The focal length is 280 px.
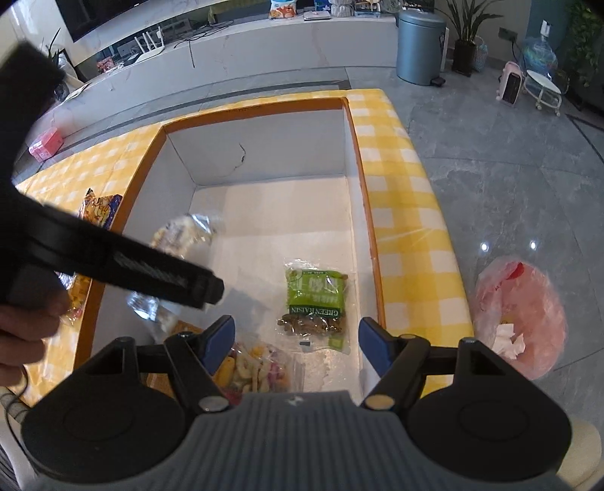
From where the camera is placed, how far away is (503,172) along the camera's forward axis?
0.82 m

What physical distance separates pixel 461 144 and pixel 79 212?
1.18m

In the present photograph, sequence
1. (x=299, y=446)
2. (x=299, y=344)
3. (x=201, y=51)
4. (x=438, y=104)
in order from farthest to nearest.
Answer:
(x=201, y=51)
(x=438, y=104)
(x=299, y=344)
(x=299, y=446)

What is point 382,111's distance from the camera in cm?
41.2

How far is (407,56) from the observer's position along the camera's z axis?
1090mm

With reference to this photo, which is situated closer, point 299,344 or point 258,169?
point 299,344

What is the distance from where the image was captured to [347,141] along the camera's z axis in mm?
278

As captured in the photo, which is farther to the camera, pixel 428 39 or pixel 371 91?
pixel 428 39

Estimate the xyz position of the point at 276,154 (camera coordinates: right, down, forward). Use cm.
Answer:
(-2.5, -11.8, 31.8)

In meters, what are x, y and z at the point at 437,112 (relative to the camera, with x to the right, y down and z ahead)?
(0.621, -0.630, 1.033)

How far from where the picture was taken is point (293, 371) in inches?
8.74

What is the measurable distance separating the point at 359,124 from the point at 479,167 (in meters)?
0.73

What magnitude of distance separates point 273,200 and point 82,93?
2.09 meters

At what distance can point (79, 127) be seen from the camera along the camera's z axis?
5.112ft

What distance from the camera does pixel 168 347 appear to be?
0.08 metres

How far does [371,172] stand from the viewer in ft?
1.12

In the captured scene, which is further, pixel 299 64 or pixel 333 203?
pixel 299 64

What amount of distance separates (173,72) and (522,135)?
1915mm

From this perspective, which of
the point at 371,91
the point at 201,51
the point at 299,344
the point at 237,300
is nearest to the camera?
the point at 299,344

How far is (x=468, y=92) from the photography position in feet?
3.68

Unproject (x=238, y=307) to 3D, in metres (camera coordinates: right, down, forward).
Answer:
(-0.057, 0.051, 0.271)

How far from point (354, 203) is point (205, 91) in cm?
153.7

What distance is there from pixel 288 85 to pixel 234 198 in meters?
1.21
